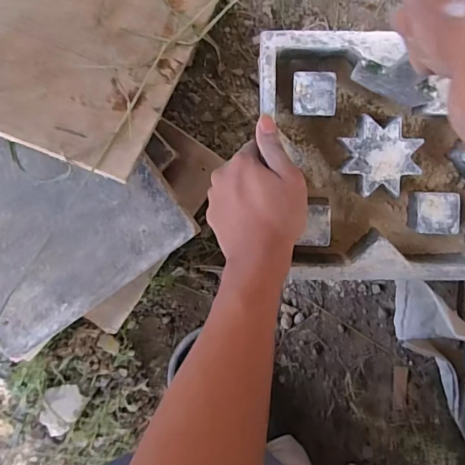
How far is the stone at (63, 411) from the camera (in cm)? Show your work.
Edge pixels: (61, 385), (61, 437)
Physical span ~ 6.4 cm
Span in the image = 437 - 385 = 52 px
Focal length ~ 440 px
Depth = focal length * physical span / span in the image = 440 * 6.4 / 52 = 54.2 cm
